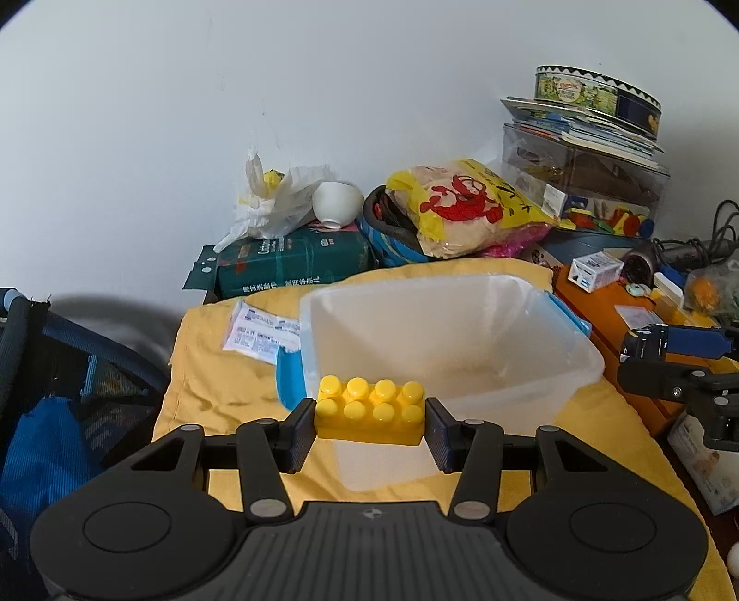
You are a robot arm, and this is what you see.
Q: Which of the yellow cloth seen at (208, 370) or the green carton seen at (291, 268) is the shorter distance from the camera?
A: yellow cloth
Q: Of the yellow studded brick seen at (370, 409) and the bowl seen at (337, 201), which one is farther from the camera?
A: bowl
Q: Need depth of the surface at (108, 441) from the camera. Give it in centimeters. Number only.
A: 47.9
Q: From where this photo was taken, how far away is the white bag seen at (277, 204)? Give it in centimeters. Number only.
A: 54.1
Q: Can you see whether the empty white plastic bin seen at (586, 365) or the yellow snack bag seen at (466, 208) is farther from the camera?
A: yellow snack bag
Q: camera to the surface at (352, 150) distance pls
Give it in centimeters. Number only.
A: 64.1
